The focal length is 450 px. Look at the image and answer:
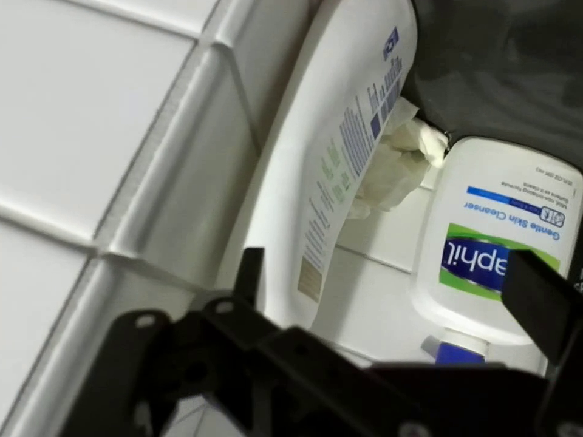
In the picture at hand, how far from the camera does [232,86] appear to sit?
0.156 m

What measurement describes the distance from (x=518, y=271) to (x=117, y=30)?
15.2 cm

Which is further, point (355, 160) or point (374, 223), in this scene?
point (374, 223)

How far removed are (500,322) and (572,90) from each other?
142 mm

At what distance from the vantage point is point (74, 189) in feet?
0.414

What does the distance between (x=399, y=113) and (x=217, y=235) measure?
6.80 inches

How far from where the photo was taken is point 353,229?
349 mm

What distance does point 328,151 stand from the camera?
0.685 feet

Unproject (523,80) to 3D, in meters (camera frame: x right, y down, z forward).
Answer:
(0.130, -0.077, 0.245)

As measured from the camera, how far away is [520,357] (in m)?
0.310

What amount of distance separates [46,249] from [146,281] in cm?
3.1

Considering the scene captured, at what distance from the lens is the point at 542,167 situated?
291 millimetres

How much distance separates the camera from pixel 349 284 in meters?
0.340

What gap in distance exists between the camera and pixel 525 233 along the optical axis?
11.16 inches

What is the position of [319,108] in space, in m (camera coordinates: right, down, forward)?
(0.012, -0.048, 0.194)

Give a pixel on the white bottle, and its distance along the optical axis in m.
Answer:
[316,175], 0.203 m

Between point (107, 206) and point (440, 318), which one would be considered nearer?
point (107, 206)

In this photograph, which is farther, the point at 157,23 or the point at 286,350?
the point at 157,23
